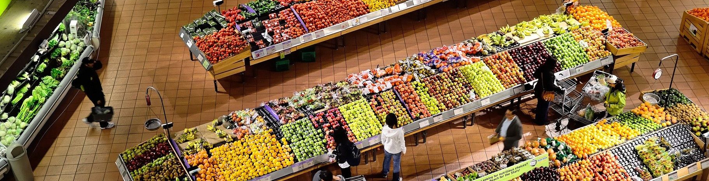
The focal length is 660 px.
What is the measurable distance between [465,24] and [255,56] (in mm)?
4092

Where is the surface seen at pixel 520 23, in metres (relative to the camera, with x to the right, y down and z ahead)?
(2.81, -1.15, 11.23)

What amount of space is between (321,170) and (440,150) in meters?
2.53

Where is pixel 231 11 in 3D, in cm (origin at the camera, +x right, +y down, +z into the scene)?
(-199, -128, 1068)

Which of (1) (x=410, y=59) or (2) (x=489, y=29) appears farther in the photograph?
(2) (x=489, y=29)

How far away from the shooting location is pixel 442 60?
9.79 metres

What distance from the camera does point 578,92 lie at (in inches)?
386

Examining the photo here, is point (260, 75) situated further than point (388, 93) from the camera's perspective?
Yes

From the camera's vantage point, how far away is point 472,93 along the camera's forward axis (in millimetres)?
9252

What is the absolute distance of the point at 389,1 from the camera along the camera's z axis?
1106cm

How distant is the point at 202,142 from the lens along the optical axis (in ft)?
27.2

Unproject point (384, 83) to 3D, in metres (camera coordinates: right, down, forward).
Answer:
(0.42, -0.10, 9.22)

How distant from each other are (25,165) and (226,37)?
3.30 m

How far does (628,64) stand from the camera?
10949 millimetres

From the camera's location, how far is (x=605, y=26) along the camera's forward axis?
10557 mm

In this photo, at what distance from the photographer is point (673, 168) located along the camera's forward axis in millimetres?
8090

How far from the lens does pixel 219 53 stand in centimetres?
994

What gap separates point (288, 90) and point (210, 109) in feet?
4.10

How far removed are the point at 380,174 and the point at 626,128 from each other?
10.6 feet

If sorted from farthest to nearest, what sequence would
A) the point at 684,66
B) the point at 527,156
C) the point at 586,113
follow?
1. the point at 684,66
2. the point at 586,113
3. the point at 527,156

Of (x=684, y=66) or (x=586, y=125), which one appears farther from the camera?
(x=684, y=66)

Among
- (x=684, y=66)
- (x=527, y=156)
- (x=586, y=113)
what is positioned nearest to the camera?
(x=527, y=156)

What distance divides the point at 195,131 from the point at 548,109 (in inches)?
197
